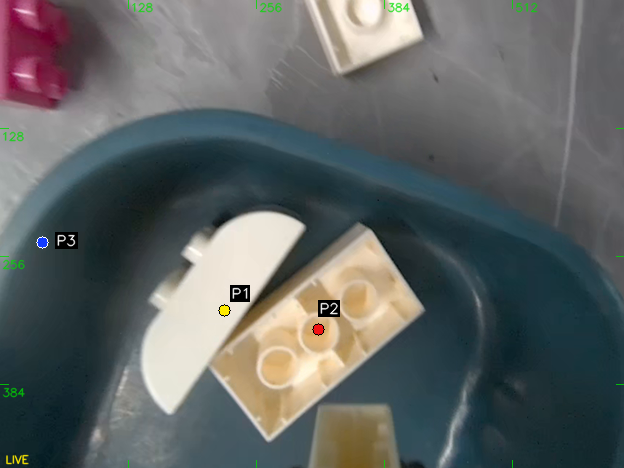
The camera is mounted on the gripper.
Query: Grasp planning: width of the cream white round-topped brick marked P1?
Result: about 0.023 m
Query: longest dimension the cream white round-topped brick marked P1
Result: about 0.056 m
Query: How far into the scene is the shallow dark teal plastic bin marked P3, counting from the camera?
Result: about 0.108 m
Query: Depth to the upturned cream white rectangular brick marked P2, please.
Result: about 0.156 m
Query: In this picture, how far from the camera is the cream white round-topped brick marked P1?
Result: about 0.139 m
